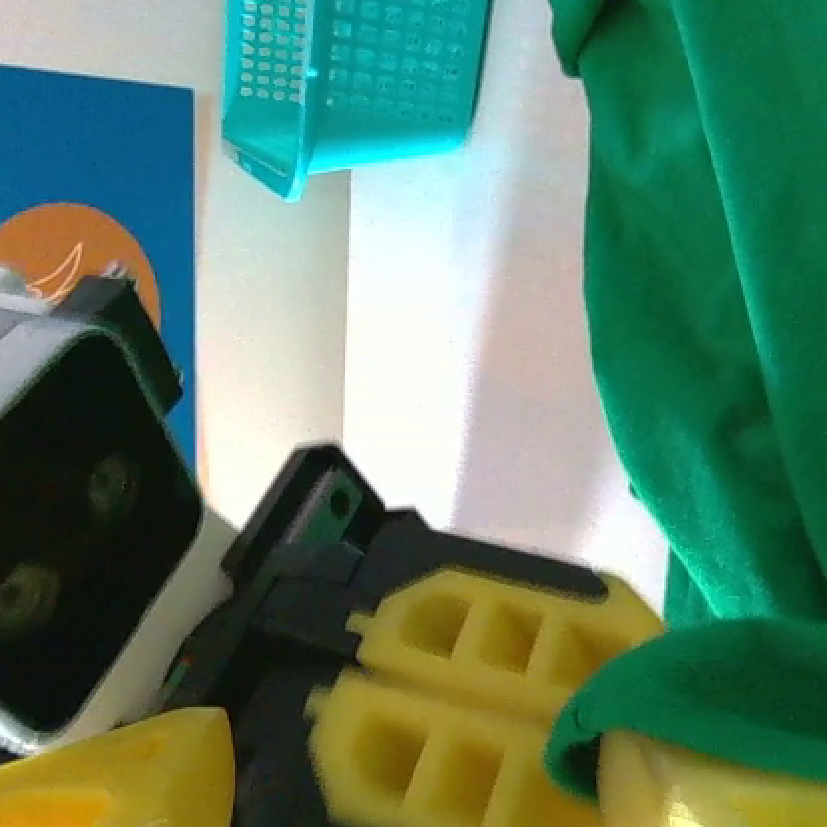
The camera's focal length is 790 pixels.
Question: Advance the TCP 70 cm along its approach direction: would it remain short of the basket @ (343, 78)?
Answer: nope

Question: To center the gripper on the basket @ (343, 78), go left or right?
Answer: I'd say left.

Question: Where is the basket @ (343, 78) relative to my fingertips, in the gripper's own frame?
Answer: Go 3.5 cm left, 7.0 cm up and 35.4 cm forward.

